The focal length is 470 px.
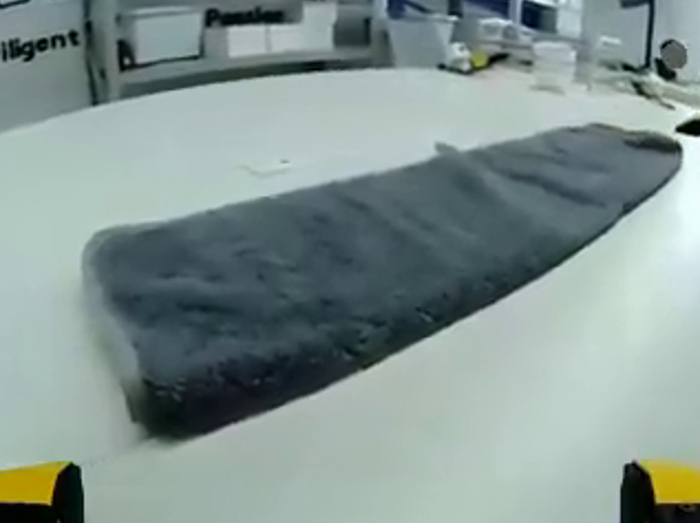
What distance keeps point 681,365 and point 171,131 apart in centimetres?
60.1

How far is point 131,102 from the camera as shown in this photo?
0.812m

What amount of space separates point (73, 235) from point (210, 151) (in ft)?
0.709

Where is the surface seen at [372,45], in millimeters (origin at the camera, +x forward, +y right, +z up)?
(2466, 125, 1228)

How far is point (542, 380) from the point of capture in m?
0.192

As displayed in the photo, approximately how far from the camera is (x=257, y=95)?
798mm

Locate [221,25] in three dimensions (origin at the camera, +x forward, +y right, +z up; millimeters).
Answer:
(2484, -764, 1415)

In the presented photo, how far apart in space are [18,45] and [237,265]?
2457 millimetres

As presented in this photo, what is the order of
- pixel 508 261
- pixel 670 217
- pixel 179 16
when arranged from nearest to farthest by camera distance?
pixel 508 261
pixel 670 217
pixel 179 16

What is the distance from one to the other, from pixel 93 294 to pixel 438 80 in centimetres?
105.5

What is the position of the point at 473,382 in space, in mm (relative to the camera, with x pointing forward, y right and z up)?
(191, 53, -52)

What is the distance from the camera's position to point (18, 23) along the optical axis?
5.564 feet

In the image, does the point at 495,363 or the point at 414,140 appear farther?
the point at 414,140

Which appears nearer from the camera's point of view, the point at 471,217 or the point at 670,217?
the point at 471,217

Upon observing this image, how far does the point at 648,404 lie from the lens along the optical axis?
17.3 centimetres

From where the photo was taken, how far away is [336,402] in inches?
7.10

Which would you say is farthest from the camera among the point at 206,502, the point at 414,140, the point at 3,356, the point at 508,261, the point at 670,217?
the point at 414,140

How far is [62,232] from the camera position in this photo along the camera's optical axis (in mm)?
305

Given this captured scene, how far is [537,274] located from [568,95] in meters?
1.008

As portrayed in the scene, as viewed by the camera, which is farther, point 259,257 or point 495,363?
point 259,257

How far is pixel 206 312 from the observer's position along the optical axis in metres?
0.212

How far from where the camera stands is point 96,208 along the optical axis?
344 millimetres

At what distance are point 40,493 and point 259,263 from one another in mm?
186
